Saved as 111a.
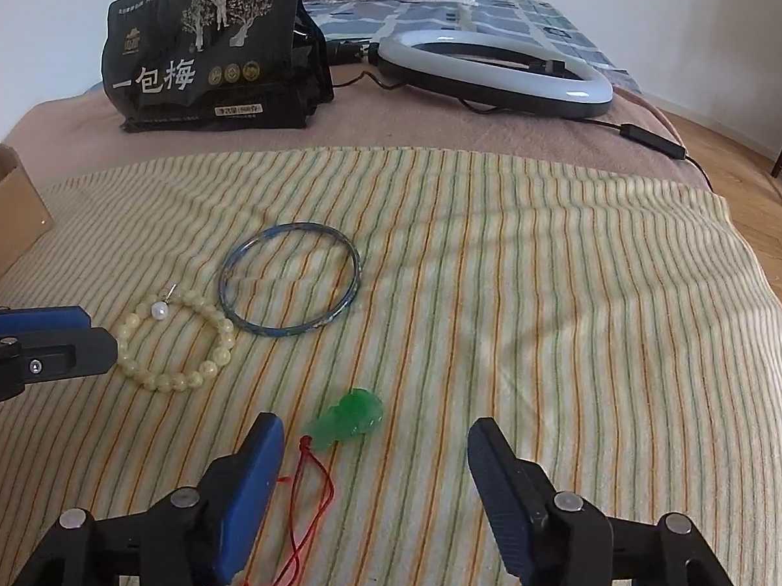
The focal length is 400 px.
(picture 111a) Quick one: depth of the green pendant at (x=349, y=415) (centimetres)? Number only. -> 14.5
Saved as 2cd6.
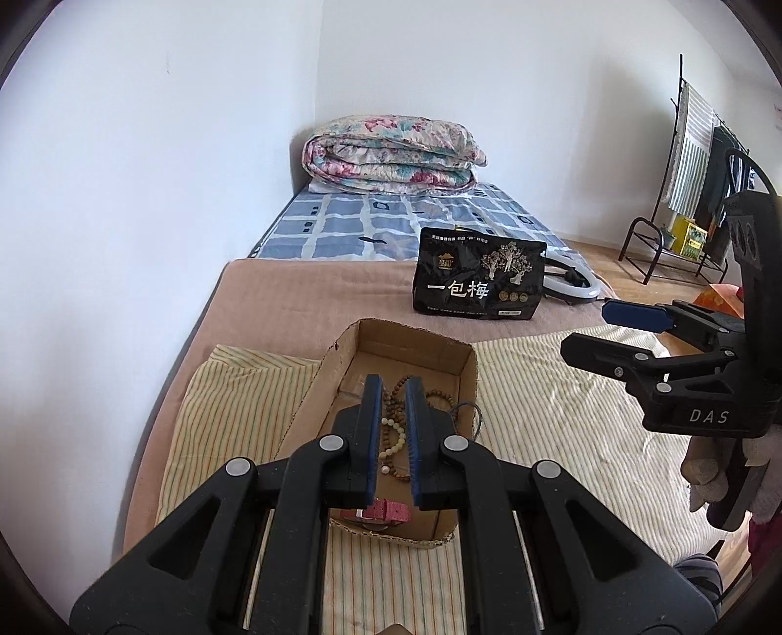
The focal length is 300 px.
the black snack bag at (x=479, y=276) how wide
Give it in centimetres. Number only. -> 15.3
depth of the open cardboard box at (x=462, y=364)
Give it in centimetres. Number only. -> 40.3
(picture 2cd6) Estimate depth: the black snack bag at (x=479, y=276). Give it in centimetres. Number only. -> 51.1
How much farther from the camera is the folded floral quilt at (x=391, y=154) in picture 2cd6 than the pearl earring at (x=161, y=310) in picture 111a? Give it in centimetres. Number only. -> 90.3
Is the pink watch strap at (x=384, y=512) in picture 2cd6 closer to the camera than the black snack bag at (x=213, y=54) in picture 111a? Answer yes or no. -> Yes
